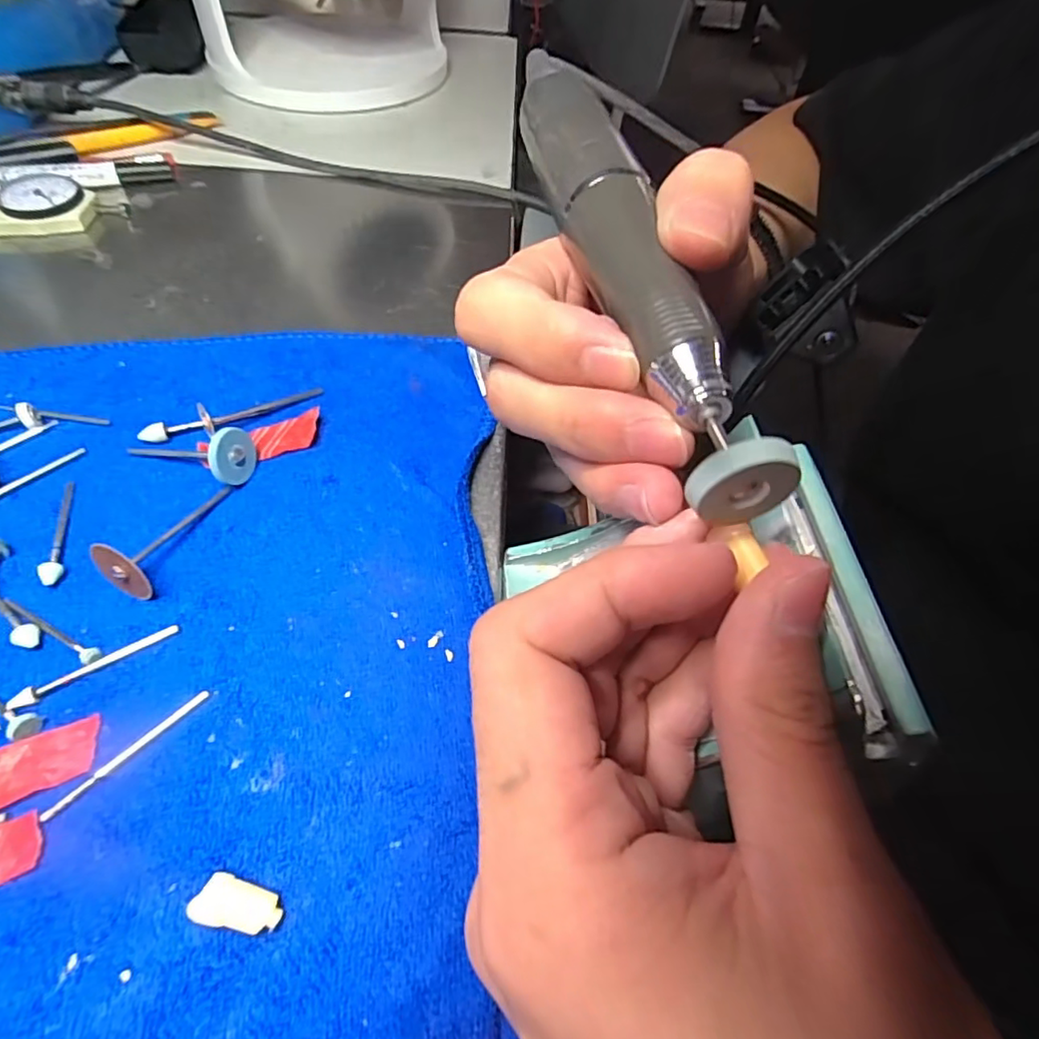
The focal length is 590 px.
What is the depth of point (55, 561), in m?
0.19
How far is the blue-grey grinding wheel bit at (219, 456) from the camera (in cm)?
20.7
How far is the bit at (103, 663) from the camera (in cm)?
16.5
